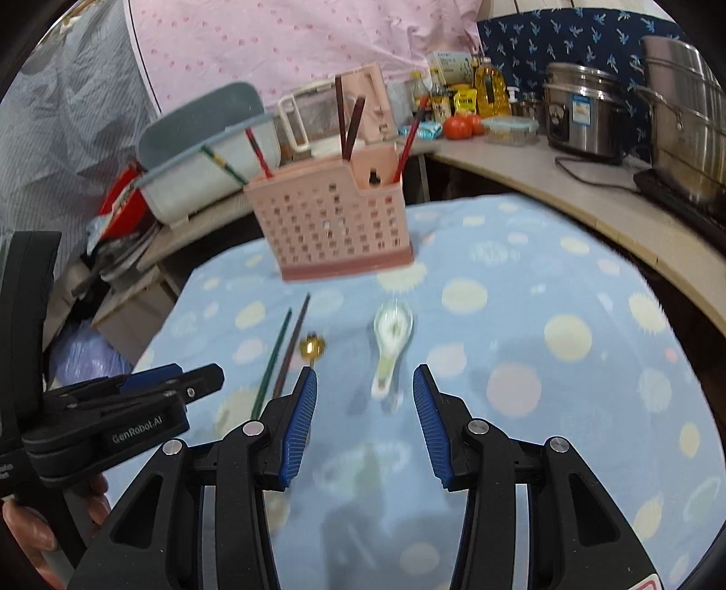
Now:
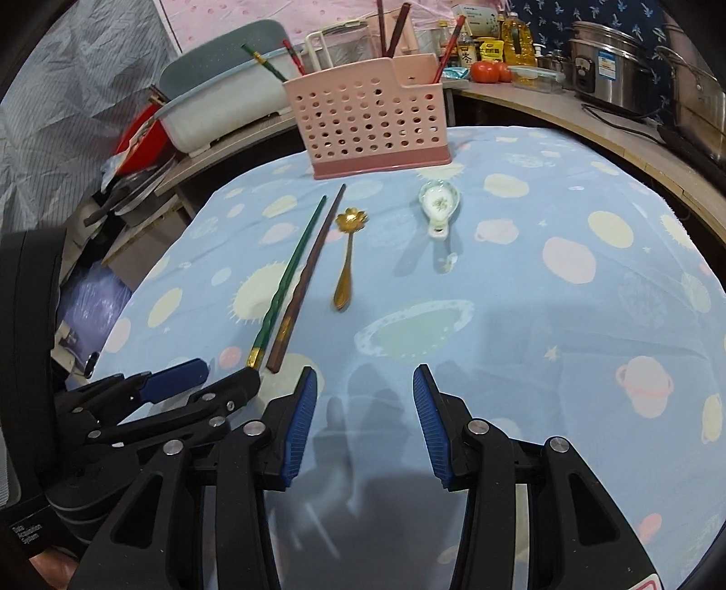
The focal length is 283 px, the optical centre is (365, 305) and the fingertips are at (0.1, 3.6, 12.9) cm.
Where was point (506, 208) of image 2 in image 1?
[460, 327]
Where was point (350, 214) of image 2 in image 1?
[310, 343]
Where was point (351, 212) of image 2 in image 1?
[311, 341]
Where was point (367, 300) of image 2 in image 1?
[324, 438]
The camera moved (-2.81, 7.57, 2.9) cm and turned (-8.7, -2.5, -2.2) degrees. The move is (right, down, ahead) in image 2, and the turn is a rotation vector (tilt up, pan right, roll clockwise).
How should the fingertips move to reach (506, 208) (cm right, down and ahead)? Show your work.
In image 1: (460, 327)
Lens distortion: too large to triangulate
Estimated depth: about 22.5 cm
Right of the camera: about 12.9 cm
Down from the camera: about -8.9 cm
From the fingertips = (right, down, depth) - fingertips = (12.9, -8.9, 22.5) - (0.1, 3.6, 12.9) = (12.8, -12.5, 9.6) cm
Between the fingers? no
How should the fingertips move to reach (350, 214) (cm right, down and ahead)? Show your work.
In image 1: (310, 343)
Lens distortion: small
Without the rotation = (310, 343) rotated by (8.7, 2.5, 2.2) degrees = (323, 298)
Parallax in y = 298 - 214 = 84 px
Pixels from centre = 298 - 305 = -7 px
Depth = (focal length * move down - pixels from centre * move ahead) / parallax = (283 * 7.57 - (-7) * 2.9) / 84 = (2142.31 - (-20.3)) / 84 = 2162.61 / 84 = 25.7 cm
Right of the camera: about -1.3 cm
Down from the camera: about -8.6 cm
From the fingertips = (right, down, depth) - fingertips = (-1.3, -8.6, 25.7) - (0.1, 3.6, 12.9) = (-1.4, -12.2, 12.8) cm
Between the fingers? no
